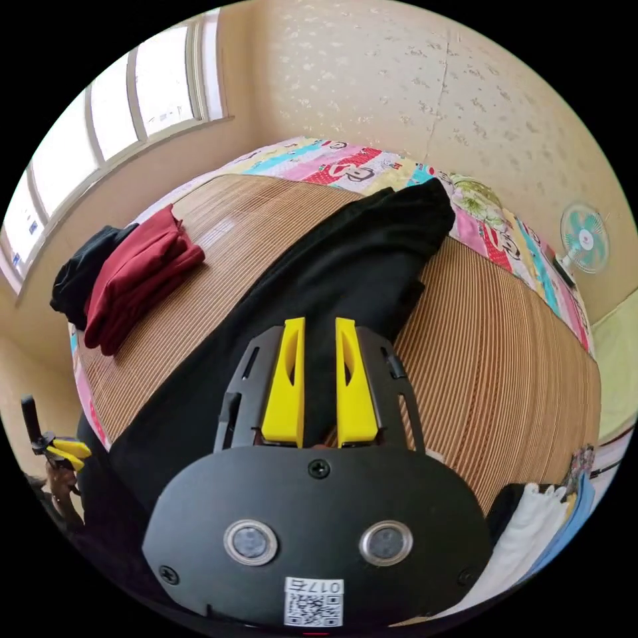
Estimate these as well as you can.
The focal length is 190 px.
**Find the depth of the pants at [345, 266]. Measure in centimeters. Digits only.**
28.8

**What distance separates the point at [477, 325] from the pants at [345, 266]? Measure in centimeters. Digits only.**
26.3

**The point at [361, 197] is how far from the camera? Measure in centimeters. Digits only.**
43.2

**How far does the point at [468, 256] lie from the point of view of this shot? Measure in centimeters. Digits only.**
35.2

**What is the Euclidean distance between the point at [443, 354] and the point at [349, 198]? Measure in centimeters. Digits only.**
43.8

**Please tell me the depth of the point at [443, 354] as seen from the camera. Measure in centimeters. Digits only.**
24.4

**Please determine how far apart the point at [334, 232] and the point at [414, 471] are. Measure in centimeters. Digits only.**
34.8

